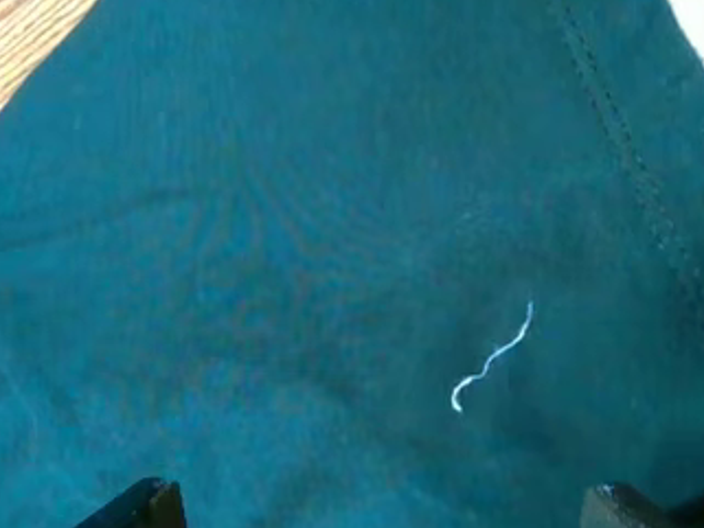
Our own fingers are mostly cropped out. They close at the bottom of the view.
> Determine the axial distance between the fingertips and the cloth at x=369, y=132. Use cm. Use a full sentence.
Looking down the gripper's axis, the fingertips are behind the cloth at x=369, y=132 by 9.6 cm.
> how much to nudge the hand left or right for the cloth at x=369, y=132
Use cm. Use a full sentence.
The lateral move that lines the hand up with the cloth at x=369, y=132 is 0.3 cm to the left.
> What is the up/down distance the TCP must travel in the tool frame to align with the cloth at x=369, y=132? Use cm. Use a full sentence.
The up/down move of the end effector in its own frame that lines it up with the cloth at x=369, y=132 is 2.7 cm up.
